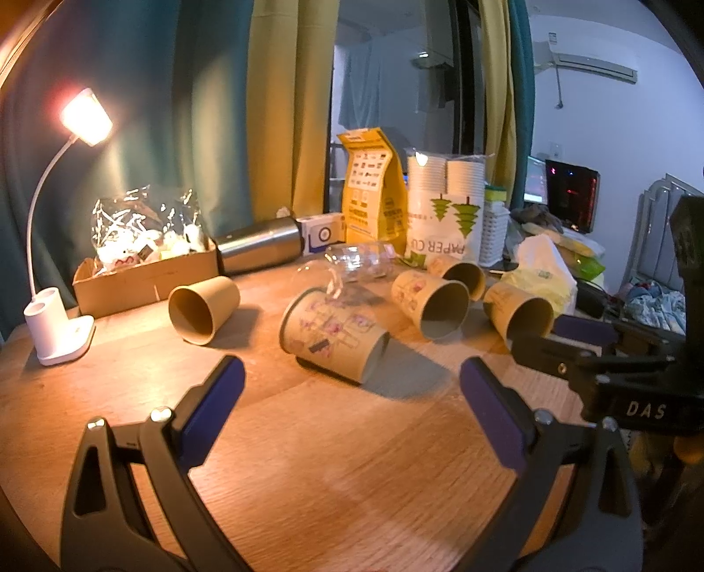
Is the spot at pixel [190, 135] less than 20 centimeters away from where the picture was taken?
No.
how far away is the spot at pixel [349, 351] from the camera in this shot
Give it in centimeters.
24.7 centimeters, roughly.
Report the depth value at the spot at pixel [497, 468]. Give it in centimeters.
Roughly 17.3 centimeters.
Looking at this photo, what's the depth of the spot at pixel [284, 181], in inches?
About 20.1 inches from the camera.
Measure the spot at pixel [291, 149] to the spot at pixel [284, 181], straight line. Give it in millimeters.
About 69 millimeters.
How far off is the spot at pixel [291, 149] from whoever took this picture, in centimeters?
It's roughly 47.4 centimeters from the lens.
